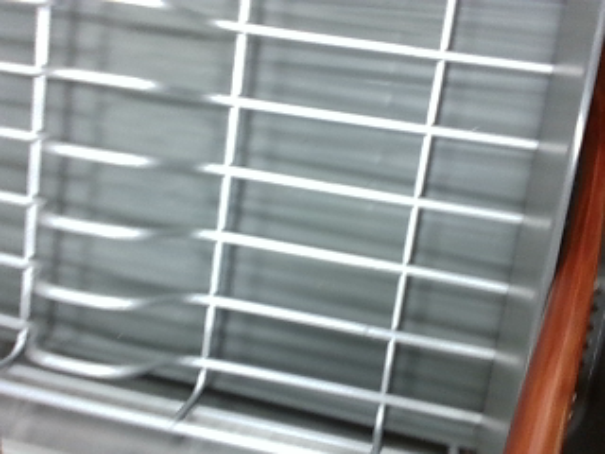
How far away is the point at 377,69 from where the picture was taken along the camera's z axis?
255mm

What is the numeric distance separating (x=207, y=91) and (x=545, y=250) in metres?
0.18

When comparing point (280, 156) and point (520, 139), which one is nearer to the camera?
point (520, 139)

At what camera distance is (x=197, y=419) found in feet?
0.82

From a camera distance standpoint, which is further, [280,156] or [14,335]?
[14,335]

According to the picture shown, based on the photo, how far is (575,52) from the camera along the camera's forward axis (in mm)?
168

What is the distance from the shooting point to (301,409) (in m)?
0.28

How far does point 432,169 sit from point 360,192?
34 millimetres

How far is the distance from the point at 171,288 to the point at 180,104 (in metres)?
0.09

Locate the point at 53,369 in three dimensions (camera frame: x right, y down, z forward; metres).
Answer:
(-0.124, 0.069, 0.279)

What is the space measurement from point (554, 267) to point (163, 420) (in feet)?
0.56

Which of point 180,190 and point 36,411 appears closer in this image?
point 36,411

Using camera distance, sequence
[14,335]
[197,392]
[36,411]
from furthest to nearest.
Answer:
[14,335], [197,392], [36,411]

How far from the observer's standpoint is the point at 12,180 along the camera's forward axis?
296 mm

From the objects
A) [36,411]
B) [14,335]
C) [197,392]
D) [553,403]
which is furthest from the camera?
[14,335]

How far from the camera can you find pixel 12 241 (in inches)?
11.89

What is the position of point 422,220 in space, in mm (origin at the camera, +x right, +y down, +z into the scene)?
(49, -2, 258)

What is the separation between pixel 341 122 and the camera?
0.26 metres

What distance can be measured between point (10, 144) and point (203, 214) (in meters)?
0.11

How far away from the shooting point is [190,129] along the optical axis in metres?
0.28

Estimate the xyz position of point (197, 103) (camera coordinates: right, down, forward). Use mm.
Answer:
(-54, -58, 273)

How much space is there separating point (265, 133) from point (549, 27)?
12.8 centimetres

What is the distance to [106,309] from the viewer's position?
0.30 m
